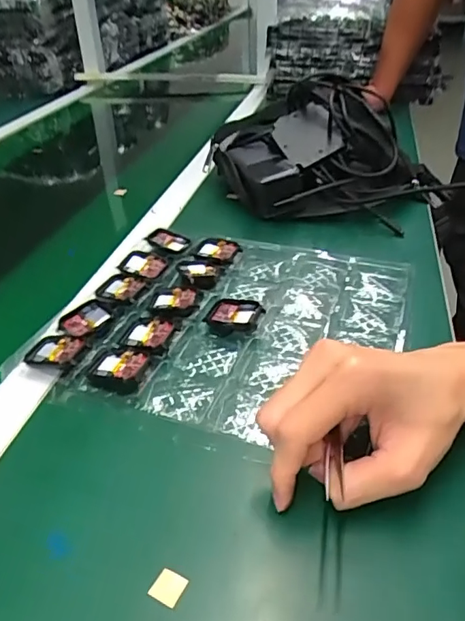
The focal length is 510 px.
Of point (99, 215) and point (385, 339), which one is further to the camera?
point (99, 215)

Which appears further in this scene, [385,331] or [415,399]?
[385,331]

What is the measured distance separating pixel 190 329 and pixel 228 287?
0.075m

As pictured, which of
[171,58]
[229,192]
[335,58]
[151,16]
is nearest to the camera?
[229,192]

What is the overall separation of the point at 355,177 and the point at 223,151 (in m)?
0.194

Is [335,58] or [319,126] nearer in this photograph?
[319,126]

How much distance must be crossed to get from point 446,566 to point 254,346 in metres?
0.202

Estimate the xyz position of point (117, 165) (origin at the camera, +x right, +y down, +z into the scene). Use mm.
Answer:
(-374, -468, 1673)

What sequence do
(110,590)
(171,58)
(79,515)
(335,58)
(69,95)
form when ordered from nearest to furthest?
1. (110,590)
2. (79,515)
3. (335,58)
4. (69,95)
5. (171,58)

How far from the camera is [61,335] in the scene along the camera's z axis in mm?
418

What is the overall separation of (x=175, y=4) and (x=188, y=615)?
266.9cm

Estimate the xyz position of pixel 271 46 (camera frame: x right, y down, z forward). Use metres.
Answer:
(0.081, -0.555, 1.107)

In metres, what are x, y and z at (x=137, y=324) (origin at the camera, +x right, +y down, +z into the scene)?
(-0.082, 0.012, 0.435)

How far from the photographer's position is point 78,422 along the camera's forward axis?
0.355 meters

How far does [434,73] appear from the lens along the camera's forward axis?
990 mm

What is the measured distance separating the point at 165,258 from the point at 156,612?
0.343 metres

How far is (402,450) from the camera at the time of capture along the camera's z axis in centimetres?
27.8

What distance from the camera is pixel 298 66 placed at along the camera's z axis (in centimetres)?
108.2

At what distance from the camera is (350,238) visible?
0.599 meters

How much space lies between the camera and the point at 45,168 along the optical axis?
136.5 centimetres

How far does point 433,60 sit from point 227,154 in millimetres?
537

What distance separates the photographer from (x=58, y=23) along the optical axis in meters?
1.326

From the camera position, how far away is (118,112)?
1.631 m
